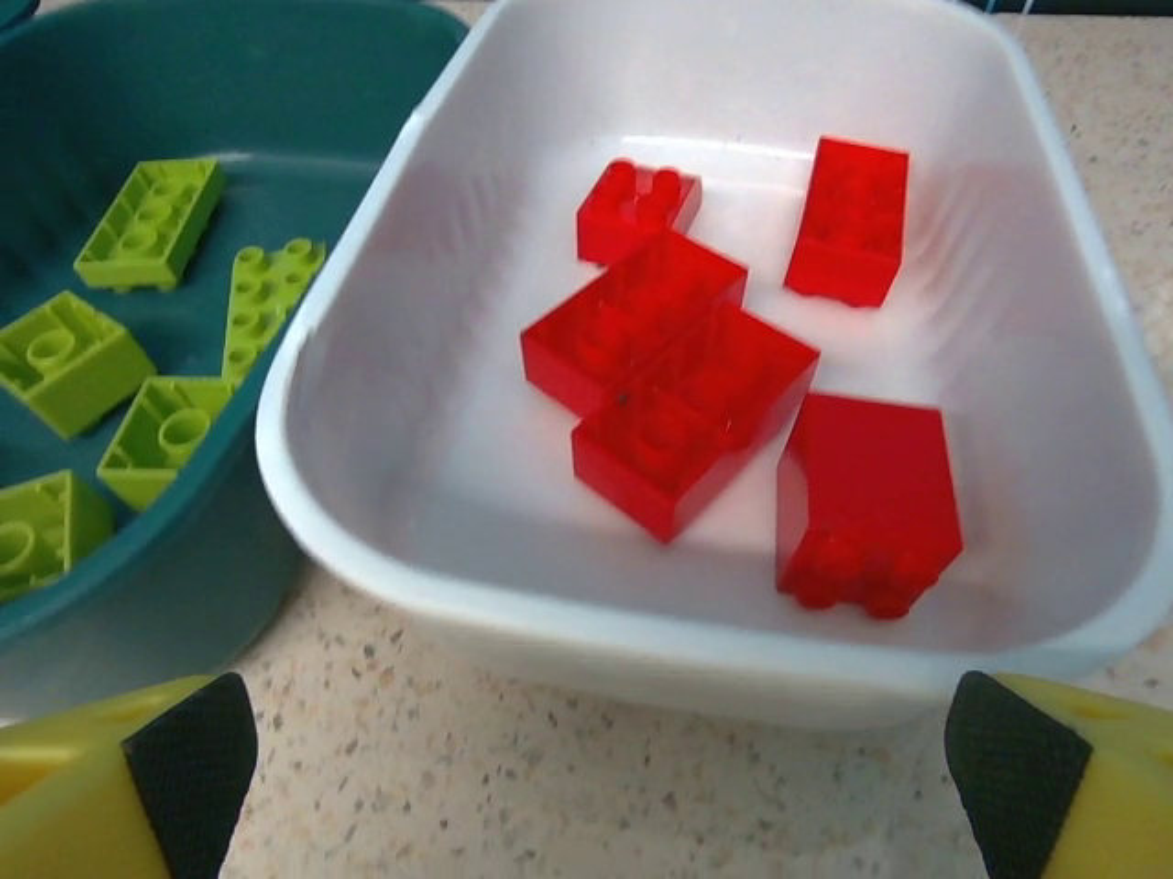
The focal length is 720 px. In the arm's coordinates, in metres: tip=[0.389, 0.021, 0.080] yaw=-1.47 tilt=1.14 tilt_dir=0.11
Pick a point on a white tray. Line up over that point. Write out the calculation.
White tray: at (605, 632)
Where the gripper would land: (605, 828)
Gap right in the picture ≈ 0.001 m
Gap up in the picture ≈ 0.013 m
Picture right, in the arm's axes = (cos(yaw), sin(yaw)) = (cos(-1.47), sin(-1.47)) = (0.101, -0.995)
Picture up, in the arm's axes = (-sin(yaw), cos(yaw)) = (0.995, 0.101)
Move = gap right · picture right + gap up · picture up = 0.001 · (0.101, -0.995) + 0.013 · (0.995, 0.101) = (0.013, 0.000) m
Target = tip + move = (0.389, 0.021) + (0.013, 0.000) = (0.402, 0.021) m
Length of the move = √(0.013² + 0.000²) = 0.013 m
Already lined up (within 0.02 m)? 0.013 < 0.02, so yes
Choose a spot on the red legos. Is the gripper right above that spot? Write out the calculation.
Red legos: at (708, 387)
Where the gripper would land: (605, 828)
Gap right in the picture ≈ 0.029 m
Gap up in the picture ≈ 0.097 m
Picture right, in the arm's axes = (cos(yaw), sin(yaw)) = (cos(-1.47), sin(-1.47)) = (0.101, -0.995)
Picture up, in the arm's axes = (-sin(yaw), cos(yaw)) = (0.995, 0.101)
Move = gap right · picture right + gap up · picture up = 0.029 · (0.101, -0.995) + 0.097 · (0.995, 0.101) = (0.099, -0.019) m
Target = tip + move = (0.389, 0.021) + (0.099, -0.019) = (0.488, 0.002) m
Length of the move = √(0.099² + (-0.019)²) = 0.101 m
Lined up (within 0.02 m)? 0.101 ≥ 0.02, so no
